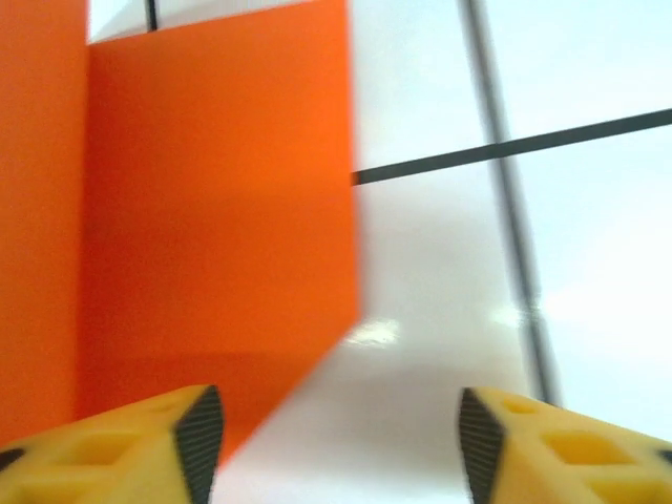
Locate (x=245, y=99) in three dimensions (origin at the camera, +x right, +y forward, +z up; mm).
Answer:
(-28, 130, 49)

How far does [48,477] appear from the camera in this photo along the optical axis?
5.9 cm

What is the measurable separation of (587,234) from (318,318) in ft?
0.249

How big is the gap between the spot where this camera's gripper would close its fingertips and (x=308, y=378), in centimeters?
2.9

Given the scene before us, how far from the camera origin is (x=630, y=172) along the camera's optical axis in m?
0.107

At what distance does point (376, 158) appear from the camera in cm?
12.2

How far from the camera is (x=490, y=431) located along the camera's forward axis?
0.077m

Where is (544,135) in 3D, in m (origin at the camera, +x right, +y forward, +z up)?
(0.057, 0.112, 0.032)

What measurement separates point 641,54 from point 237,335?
0.438 feet

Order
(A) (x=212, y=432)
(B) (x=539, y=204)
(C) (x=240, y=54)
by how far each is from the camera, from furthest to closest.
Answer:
1. (C) (x=240, y=54)
2. (B) (x=539, y=204)
3. (A) (x=212, y=432)

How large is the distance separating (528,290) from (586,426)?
44 millimetres

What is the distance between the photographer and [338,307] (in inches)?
4.74

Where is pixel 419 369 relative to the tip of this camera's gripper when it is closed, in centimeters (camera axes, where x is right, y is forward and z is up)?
(2.2, 2.1, 0.3)

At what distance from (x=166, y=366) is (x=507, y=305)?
99 mm

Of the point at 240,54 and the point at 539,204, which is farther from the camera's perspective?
the point at 240,54

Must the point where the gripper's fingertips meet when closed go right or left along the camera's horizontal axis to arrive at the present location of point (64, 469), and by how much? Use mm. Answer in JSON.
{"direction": "left", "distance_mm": 41}

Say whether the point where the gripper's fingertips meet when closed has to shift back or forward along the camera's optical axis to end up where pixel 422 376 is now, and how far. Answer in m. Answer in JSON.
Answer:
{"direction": "forward", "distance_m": 0.021}

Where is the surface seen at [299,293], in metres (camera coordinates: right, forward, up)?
(-0.010, 0.121, -0.011)

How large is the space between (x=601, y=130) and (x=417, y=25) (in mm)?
59

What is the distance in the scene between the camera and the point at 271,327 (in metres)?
0.120

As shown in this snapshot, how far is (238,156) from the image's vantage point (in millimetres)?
127

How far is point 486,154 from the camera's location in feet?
0.377

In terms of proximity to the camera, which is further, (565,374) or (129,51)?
(129,51)

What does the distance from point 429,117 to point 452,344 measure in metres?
0.065

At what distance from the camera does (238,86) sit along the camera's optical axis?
0.131 m

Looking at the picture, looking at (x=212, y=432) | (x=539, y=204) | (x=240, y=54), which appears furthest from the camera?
(x=240, y=54)

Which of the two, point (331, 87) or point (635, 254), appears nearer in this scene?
point (635, 254)
